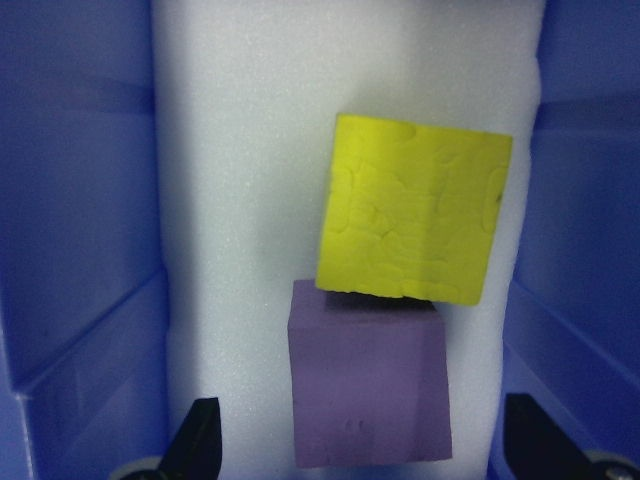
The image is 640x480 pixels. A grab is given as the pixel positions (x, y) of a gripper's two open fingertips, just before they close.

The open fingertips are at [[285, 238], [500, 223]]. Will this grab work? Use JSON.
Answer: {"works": true}

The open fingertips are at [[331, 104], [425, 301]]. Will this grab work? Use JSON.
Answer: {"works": false, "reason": "blocked"}

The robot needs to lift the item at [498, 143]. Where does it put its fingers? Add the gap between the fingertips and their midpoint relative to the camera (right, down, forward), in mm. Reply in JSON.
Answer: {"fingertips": [[292, 190], [509, 184]], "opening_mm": 87, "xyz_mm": [31, -21, 186]}

